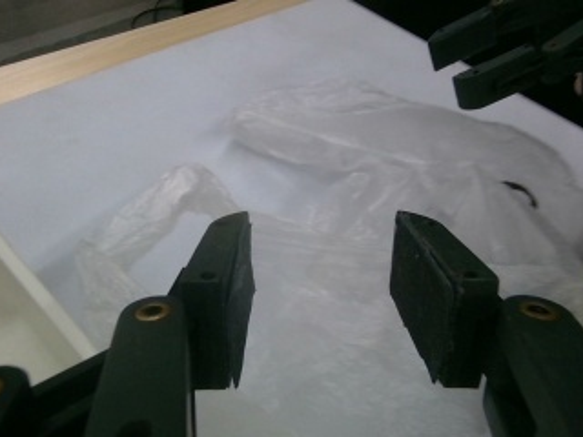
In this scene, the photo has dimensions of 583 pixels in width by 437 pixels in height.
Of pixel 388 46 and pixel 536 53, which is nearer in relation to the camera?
pixel 536 53

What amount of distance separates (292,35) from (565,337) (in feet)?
1.400

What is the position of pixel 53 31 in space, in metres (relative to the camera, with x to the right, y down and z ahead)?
(-0.859, -0.675, 1.403)

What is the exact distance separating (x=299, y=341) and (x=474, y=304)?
165mm

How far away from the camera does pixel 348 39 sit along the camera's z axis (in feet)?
1.478

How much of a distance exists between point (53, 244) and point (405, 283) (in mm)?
213

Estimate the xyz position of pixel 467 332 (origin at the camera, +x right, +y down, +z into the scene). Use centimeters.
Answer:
(3.2, 2.1, 7.3)

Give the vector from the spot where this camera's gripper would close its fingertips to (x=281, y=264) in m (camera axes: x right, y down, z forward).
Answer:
(-0.014, 0.022, 0.139)

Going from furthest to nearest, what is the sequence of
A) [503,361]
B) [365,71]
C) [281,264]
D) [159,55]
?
[365,71]
[159,55]
[281,264]
[503,361]

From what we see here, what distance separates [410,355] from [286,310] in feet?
0.246

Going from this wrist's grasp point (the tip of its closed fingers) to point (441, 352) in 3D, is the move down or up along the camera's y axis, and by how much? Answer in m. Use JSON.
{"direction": "down", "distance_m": 0.018}

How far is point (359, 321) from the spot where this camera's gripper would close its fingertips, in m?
0.139

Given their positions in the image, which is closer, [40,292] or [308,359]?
[40,292]

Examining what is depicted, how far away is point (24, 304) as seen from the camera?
0.157 m

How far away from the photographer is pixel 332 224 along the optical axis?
281 mm

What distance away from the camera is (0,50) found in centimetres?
130.6

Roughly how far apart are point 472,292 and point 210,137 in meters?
0.266

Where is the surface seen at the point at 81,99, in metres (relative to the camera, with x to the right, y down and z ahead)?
(-0.163, -0.092, 0.301)

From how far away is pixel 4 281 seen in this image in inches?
6.40

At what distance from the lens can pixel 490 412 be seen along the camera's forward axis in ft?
0.232

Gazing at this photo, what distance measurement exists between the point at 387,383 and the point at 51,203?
0.227 metres

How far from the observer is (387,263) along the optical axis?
267 millimetres

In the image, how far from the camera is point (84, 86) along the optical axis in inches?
12.25

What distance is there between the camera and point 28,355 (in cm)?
18.7

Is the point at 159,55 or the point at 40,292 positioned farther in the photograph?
the point at 159,55

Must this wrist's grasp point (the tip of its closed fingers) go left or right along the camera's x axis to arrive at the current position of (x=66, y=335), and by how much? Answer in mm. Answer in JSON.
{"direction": "left", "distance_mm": 79}

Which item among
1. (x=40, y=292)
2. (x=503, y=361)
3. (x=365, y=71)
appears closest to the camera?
(x=503, y=361)
